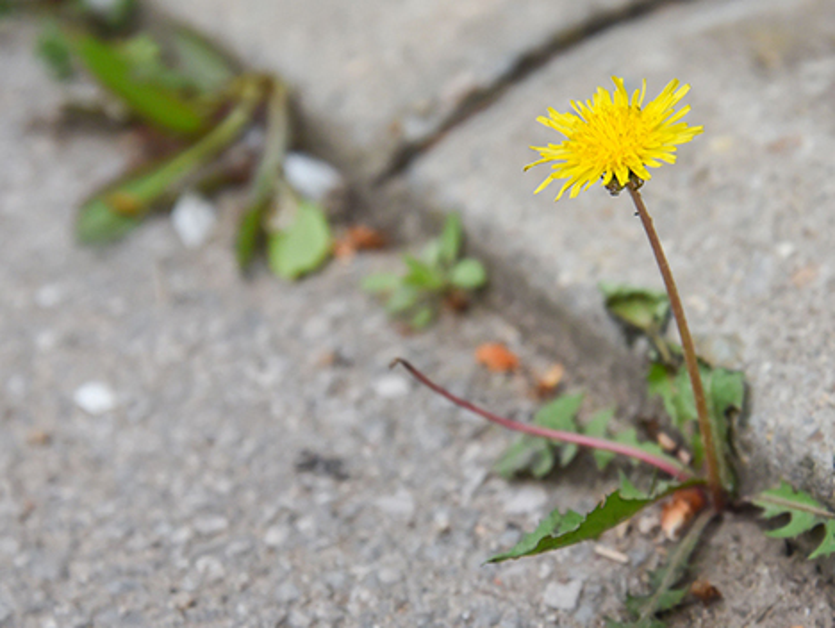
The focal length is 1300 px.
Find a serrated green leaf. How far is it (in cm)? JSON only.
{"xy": [584, 525], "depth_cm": 25.9}
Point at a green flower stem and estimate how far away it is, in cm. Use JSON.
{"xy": [684, 347], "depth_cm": 25.9}
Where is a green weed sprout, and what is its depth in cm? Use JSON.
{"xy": [430, 279], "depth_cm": 35.3}
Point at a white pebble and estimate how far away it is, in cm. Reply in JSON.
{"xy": [311, 177], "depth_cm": 40.6}
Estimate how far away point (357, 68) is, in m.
0.414
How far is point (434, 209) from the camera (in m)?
0.373
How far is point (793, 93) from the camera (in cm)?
33.6
